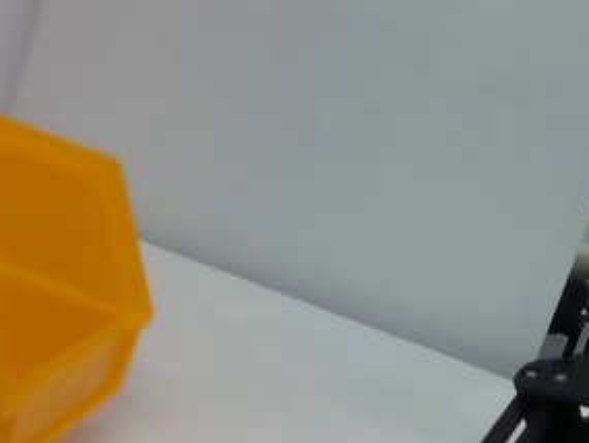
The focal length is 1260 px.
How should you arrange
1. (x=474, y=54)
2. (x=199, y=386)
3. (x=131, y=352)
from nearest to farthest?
(x=131, y=352) < (x=199, y=386) < (x=474, y=54)

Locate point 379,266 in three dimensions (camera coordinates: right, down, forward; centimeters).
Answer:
(5.7, 3.0, 85.0)

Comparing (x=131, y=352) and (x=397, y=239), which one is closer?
(x=131, y=352)

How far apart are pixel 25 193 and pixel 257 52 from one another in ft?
1.04

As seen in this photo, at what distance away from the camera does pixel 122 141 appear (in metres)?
0.87

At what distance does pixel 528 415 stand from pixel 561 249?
393 mm

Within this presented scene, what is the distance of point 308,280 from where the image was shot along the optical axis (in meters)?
0.86

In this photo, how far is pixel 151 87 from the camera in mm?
857

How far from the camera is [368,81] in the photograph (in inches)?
32.55

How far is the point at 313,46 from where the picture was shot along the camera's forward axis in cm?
82.9

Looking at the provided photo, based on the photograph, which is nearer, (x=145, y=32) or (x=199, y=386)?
(x=199, y=386)

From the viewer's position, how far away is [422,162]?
83.2cm

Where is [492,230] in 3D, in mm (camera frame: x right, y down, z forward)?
(133, 6, 834)

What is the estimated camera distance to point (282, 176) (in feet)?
2.79

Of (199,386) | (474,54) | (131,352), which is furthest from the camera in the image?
(474,54)

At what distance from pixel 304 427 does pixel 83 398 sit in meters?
0.16

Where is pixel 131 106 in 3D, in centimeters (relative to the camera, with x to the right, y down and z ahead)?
(-11.0, -7.8, 86.2)

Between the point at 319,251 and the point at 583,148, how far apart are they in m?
0.19

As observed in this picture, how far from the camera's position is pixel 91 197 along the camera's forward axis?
545 mm

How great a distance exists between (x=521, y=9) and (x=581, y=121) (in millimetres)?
83

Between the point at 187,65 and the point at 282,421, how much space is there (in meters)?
0.30

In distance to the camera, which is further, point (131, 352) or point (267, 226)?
point (267, 226)

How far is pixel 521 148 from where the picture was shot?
82.0cm
